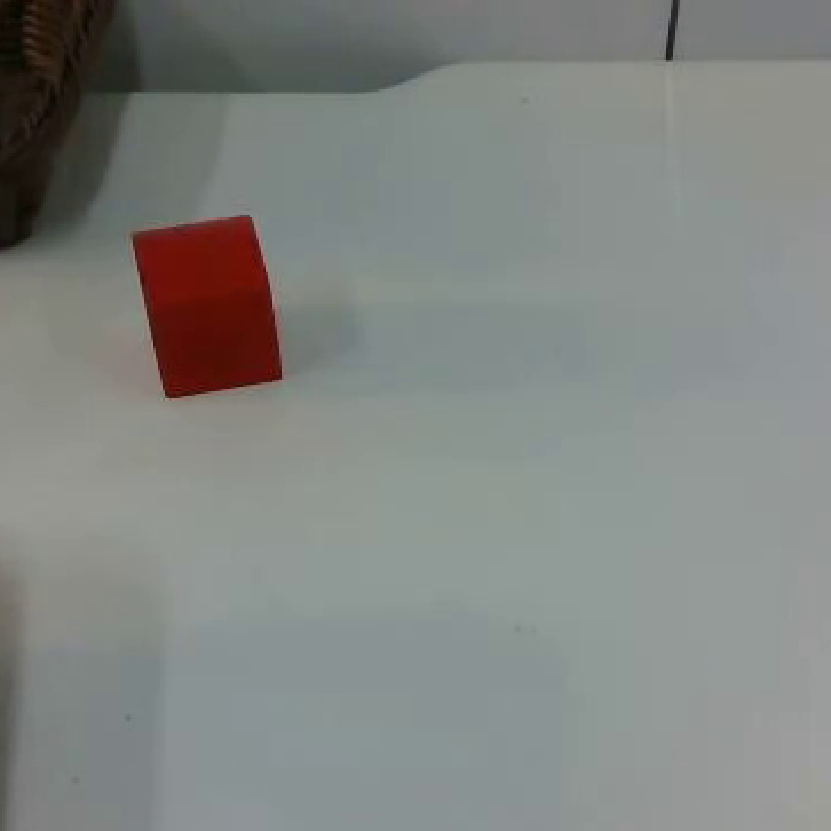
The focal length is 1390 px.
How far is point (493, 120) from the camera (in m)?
0.69
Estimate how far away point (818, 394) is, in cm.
55.2
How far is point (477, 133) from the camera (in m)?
0.68
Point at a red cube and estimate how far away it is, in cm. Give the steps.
Pixel: (202, 271)
Edges: (194, 225), (222, 387)
Apparent size = √((222 - 194)² + (387 - 225)²) = 164 px
Real size ≈ 6.4 cm
Distance from the camera = focal length × real size / apparent size = 1390 × 6.4 / 164 = 54.2 cm
